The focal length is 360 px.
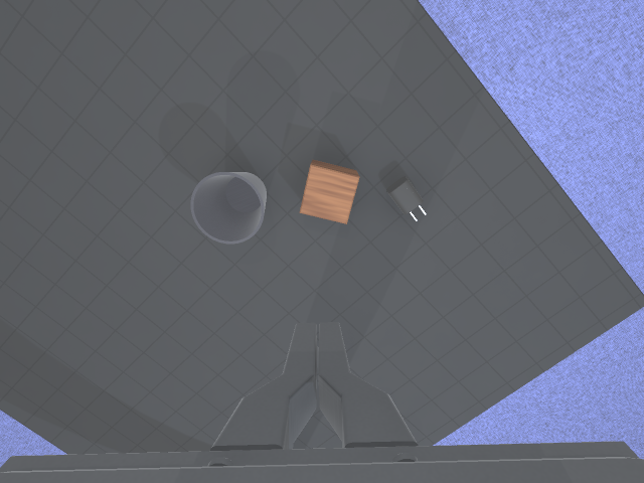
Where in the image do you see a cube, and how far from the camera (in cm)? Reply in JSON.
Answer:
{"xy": [329, 191], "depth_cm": 38.5}

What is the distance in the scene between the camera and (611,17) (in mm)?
1127

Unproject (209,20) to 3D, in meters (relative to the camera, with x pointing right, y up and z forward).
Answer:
(-0.120, 0.236, 0.384)

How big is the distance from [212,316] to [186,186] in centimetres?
18.2

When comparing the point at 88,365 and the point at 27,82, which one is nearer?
the point at 27,82

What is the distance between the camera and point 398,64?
0.394 meters

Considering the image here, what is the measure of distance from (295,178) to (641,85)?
1394 millimetres

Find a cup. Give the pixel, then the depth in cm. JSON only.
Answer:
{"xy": [228, 206], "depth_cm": 43.9}

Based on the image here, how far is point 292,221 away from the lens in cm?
45.3

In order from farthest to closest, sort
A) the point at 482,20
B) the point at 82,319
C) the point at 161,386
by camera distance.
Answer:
the point at 482,20 > the point at 161,386 > the point at 82,319

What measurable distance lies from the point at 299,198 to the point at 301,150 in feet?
0.191

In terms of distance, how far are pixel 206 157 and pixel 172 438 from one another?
1.472 ft

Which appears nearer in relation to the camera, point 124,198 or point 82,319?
point 124,198

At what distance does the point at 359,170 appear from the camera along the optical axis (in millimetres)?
431

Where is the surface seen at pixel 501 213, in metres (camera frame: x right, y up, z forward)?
(0.222, 0.034, 0.444)

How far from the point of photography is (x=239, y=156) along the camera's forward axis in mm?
429

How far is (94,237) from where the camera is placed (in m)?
0.466

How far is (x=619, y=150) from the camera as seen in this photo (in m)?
1.253

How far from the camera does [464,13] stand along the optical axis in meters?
1.132
